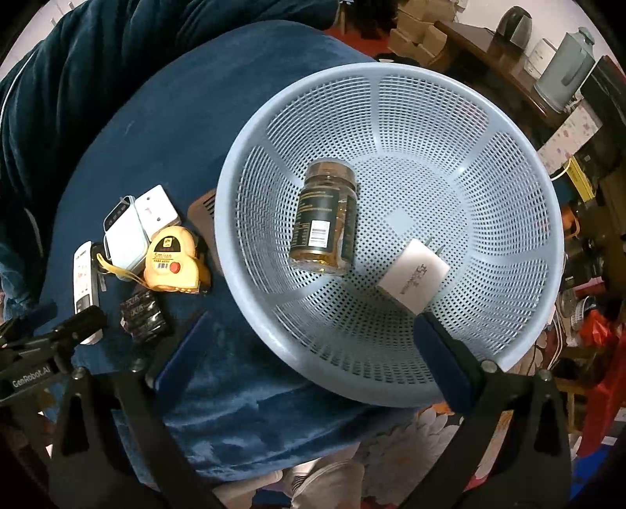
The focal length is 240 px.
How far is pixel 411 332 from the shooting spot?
0.558 ft

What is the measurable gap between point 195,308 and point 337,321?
0.13 meters

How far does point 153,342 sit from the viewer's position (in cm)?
19.0

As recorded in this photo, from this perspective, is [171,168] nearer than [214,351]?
No

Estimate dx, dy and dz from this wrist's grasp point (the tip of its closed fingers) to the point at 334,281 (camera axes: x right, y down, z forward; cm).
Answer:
(1.9, -1.1, 6.2)

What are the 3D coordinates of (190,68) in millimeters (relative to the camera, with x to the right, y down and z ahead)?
(-230, -352, 324)

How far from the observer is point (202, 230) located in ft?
0.70

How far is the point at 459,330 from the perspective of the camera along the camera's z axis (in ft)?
0.51

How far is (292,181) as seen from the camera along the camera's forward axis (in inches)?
8.14

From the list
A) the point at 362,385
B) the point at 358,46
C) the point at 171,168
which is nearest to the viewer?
the point at 362,385

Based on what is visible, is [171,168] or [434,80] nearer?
[434,80]

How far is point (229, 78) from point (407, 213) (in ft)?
1.08

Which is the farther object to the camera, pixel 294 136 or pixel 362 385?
pixel 294 136

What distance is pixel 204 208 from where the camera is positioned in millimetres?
223

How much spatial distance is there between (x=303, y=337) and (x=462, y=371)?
0.09 meters

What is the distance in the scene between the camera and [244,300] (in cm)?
12.5

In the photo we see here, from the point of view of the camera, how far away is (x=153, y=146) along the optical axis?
271mm

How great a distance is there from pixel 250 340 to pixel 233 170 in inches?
5.26

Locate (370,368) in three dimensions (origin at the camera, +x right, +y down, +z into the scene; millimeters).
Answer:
(35, 68, 122)

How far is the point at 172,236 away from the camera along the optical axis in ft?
0.66

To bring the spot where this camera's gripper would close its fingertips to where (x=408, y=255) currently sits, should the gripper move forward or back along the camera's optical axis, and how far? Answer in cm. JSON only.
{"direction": "forward", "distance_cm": 3.4}

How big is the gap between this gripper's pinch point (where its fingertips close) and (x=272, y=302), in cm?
2.4

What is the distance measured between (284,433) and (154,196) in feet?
0.90

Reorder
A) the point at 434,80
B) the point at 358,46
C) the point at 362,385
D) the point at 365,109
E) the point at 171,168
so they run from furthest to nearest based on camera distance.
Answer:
1. the point at 358,46
2. the point at 171,168
3. the point at 365,109
4. the point at 434,80
5. the point at 362,385

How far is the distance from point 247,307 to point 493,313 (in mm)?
177

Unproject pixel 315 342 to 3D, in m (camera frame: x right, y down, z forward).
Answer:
(0.003, 0.054, 0.133)

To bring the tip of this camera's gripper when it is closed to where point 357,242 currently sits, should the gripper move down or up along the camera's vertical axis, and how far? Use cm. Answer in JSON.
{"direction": "up", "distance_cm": 4.3}
